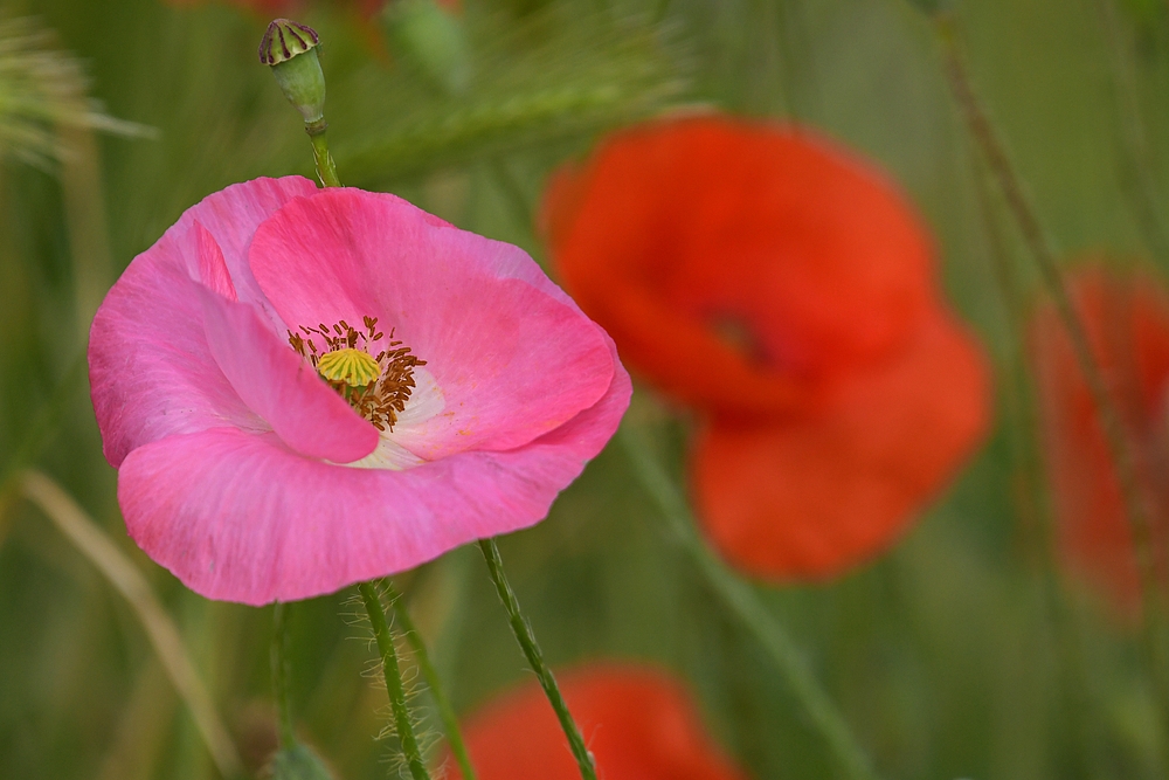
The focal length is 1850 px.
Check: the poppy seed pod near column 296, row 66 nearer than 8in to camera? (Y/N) N.
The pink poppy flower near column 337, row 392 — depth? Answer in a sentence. Along the camera's viewing axis, the pink poppy flower near column 337, row 392 is 9.8in out.
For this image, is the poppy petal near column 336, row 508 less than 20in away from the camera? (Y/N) Y.
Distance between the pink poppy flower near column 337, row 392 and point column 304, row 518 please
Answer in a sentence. Between the pink poppy flower near column 337, row 392 and point column 304, row 518, the distance is 1.4in.
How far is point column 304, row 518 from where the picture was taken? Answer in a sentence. The camera depth at point column 304, row 518 is 8.6in.
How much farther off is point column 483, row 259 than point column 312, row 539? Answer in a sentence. Depth-wise, point column 483, row 259 exceeds point column 312, row 539 by 1.4in.
